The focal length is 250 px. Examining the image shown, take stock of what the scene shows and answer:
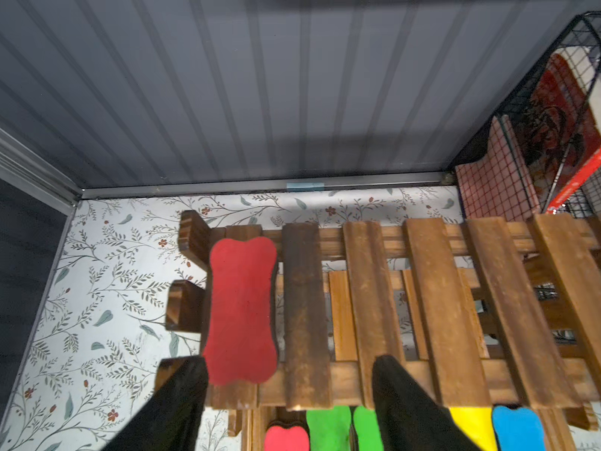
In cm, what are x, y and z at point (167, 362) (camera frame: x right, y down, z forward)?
(-6.4, 6.2, 11.7)

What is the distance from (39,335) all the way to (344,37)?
606 millimetres

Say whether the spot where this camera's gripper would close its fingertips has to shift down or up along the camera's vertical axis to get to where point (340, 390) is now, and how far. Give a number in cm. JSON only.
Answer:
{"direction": "down", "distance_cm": 3.3}

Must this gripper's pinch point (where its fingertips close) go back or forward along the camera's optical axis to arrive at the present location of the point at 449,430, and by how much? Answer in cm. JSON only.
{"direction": "back", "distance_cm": 3.2}

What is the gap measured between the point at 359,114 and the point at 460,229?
0.266m

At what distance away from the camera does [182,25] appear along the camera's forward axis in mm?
267

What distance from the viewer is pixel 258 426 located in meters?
0.229

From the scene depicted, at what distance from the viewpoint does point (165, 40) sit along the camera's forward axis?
10.93 inches

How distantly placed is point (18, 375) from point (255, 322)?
0.561 metres

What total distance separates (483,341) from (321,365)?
0.097 metres

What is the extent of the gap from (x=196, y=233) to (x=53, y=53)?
1.074 feet

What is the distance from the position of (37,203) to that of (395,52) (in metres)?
0.653

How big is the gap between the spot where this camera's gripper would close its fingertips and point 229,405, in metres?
0.060

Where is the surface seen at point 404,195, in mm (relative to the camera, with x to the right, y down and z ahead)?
(193, -52, 487)

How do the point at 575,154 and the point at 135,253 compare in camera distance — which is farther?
the point at 135,253

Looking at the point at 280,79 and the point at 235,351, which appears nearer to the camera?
the point at 235,351

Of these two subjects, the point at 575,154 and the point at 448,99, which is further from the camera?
the point at 448,99

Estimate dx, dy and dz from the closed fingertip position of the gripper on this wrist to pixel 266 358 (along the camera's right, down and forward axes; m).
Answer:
(-0.012, 0.013, 0.034)

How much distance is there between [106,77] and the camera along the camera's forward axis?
1.013ft

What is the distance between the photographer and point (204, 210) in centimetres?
47.2

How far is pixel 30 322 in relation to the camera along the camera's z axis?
16.85 inches

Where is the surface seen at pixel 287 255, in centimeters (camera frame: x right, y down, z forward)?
(-0.9, 1.8, 16.3)

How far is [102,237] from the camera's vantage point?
448mm

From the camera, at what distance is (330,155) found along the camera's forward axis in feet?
1.540

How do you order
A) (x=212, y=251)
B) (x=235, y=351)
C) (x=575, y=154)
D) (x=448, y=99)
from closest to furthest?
(x=235, y=351) → (x=212, y=251) → (x=575, y=154) → (x=448, y=99)

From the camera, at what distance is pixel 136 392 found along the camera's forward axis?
1.178 feet

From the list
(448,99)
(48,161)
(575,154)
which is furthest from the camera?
(48,161)
